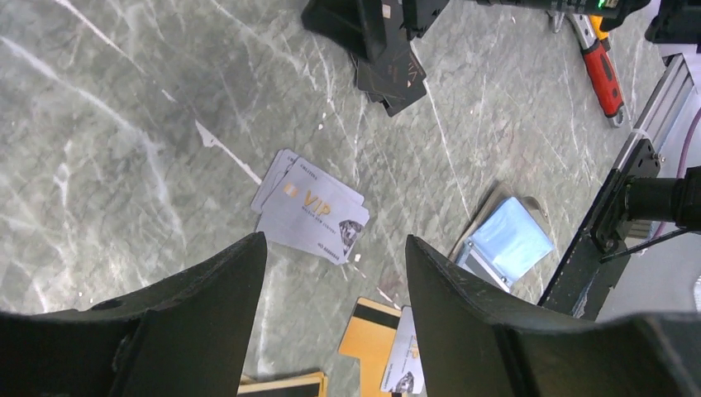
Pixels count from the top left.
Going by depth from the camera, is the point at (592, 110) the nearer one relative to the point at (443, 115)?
no
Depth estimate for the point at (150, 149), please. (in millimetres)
246 millimeters
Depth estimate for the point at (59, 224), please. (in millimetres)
225 millimeters
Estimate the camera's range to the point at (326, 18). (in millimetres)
258 millimeters
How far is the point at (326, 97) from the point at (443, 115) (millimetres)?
133 millimeters
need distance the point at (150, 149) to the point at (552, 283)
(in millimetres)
492 millimeters
